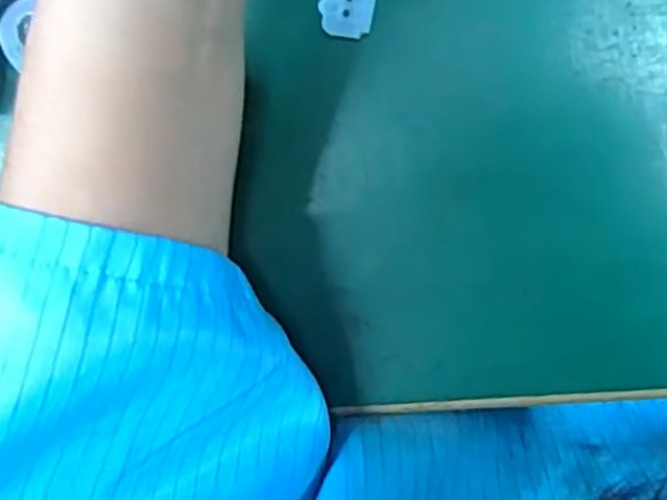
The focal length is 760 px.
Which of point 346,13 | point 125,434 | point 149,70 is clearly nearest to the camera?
point 149,70

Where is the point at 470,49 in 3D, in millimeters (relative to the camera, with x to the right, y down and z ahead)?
(48, -71, 257)

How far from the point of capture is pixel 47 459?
8.35 inches

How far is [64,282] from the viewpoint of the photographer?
0.197 meters

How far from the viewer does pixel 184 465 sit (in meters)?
0.232

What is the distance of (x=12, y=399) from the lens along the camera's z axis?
0.197 metres

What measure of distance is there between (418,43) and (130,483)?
0.158 meters

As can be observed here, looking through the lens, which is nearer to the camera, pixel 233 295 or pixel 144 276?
pixel 144 276

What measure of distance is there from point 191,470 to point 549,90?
0.168 meters

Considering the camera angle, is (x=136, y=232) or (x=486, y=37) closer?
(x=136, y=232)

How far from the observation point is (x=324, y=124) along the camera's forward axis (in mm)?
258

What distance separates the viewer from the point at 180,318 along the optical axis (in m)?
0.210

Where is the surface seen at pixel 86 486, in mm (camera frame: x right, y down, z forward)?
(-62, 60, 220)

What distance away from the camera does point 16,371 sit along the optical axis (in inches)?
7.75

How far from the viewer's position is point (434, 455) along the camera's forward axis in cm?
24.7

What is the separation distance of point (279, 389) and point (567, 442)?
0.103 m

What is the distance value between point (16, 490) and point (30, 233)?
0.216 ft

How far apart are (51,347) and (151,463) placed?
49mm

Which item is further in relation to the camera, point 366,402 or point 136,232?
point 366,402

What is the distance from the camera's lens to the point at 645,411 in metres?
0.264

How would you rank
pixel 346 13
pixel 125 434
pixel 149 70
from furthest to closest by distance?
1. pixel 346 13
2. pixel 125 434
3. pixel 149 70

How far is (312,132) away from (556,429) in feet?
0.444

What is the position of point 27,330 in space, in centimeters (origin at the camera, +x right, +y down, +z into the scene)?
(-7.1, 1.7, 19.7)
